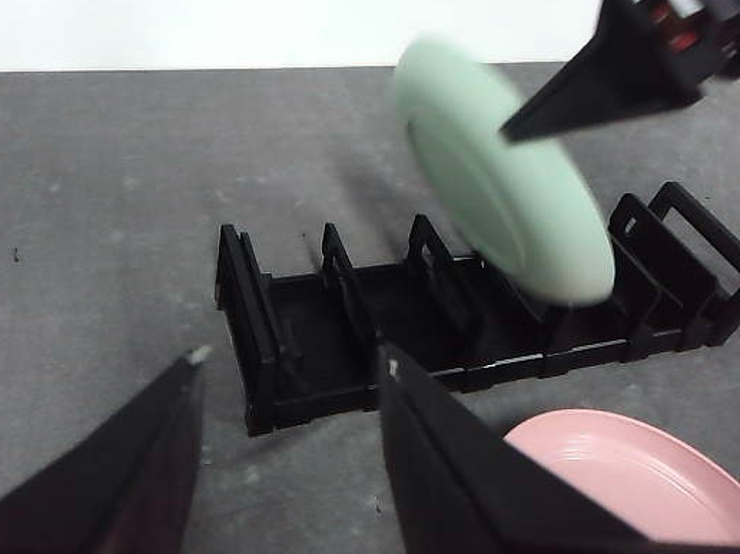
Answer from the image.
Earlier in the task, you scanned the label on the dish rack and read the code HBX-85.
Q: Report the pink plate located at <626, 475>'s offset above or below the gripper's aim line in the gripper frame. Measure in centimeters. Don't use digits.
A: Down: twenty-four centimetres.
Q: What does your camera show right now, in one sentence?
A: A black gripper holds a pale green plate over a black rack on a grey surface, while a pink plate lies nearby.
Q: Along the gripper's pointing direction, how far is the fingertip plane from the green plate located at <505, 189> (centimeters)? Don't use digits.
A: Twenty centimetres.
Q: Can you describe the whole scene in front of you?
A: A black slotted rack stands on a dark grey surface, with a pale green plate held above it by a black gripper coming in from the upper right. A pink plate lies on the surface at the lower right. My own dark gripper fingers show at the bottom of the view.
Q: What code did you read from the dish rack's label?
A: The code I read was HBX-85.
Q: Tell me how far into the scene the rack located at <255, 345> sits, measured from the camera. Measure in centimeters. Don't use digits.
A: Thirty-nine centimetres.
